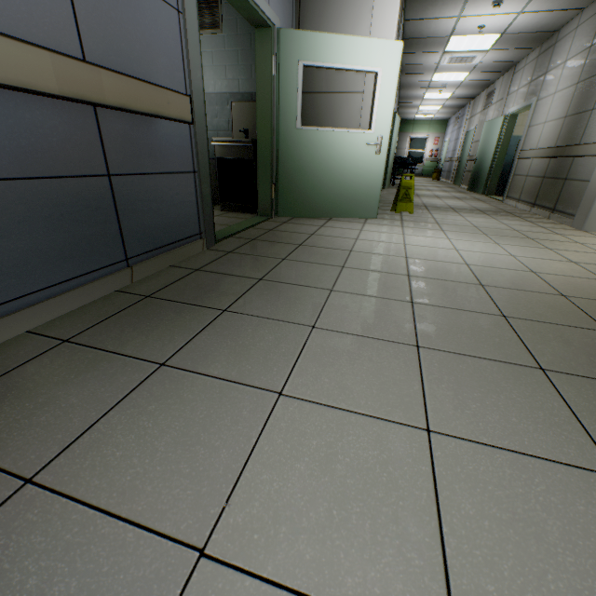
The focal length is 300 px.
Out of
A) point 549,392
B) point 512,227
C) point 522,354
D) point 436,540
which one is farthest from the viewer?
point 512,227

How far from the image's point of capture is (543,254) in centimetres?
298

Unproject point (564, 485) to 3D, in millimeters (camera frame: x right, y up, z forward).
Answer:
(718, -505, 802)

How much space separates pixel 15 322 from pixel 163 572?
4.24ft

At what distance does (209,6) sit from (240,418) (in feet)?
17.7

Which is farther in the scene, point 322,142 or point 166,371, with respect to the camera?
point 322,142

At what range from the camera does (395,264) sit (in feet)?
8.15

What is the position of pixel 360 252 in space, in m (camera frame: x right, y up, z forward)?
(0.59, 0.42, 2.77)

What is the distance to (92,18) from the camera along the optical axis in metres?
1.45

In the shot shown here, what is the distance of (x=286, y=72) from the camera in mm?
3420

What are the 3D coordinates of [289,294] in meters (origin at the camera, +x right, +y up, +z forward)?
(-0.06, 0.02, 1.85)

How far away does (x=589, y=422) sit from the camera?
1.01 metres

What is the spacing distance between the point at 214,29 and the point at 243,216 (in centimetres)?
258

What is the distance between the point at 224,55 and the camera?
4203 millimetres

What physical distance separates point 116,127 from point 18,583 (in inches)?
75.6

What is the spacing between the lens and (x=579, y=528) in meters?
0.71

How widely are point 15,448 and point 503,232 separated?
4853mm

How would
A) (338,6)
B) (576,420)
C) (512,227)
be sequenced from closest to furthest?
(576,420) < (338,6) < (512,227)

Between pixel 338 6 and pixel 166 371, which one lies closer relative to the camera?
pixel 166 371

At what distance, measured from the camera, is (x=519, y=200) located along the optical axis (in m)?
6.49

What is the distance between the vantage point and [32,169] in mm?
1308

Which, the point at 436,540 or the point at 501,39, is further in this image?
the point at 501,39

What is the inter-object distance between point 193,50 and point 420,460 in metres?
2.79
